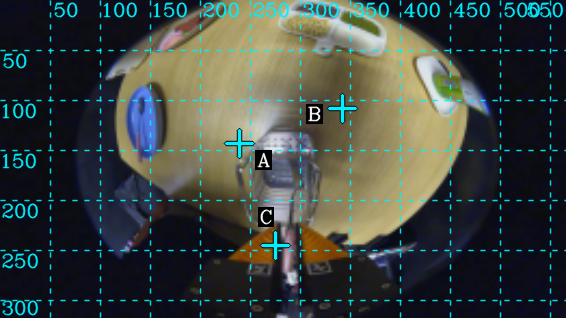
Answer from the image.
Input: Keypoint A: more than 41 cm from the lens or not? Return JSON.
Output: {"result": false}
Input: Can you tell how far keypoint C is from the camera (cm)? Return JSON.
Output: {"result_cm": 9.5}
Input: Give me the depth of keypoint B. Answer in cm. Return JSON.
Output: {"result_cm": 17.3}
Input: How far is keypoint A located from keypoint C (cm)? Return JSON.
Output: {"result_cm": 18.5}
